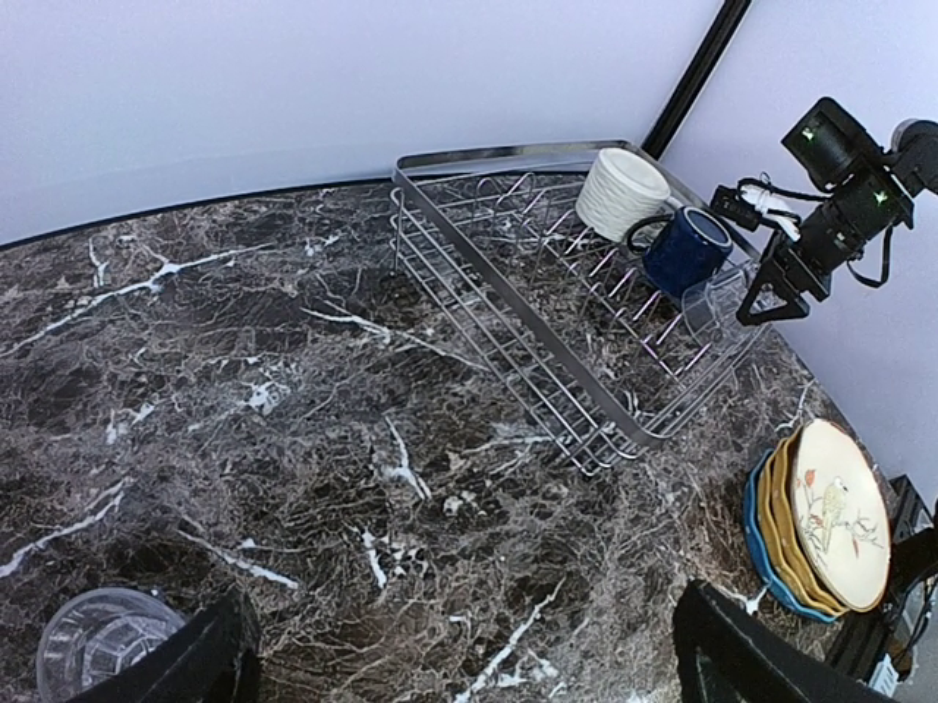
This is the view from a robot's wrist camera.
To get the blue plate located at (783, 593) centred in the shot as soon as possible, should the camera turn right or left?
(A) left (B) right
B
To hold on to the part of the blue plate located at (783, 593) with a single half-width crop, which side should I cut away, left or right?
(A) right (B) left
B
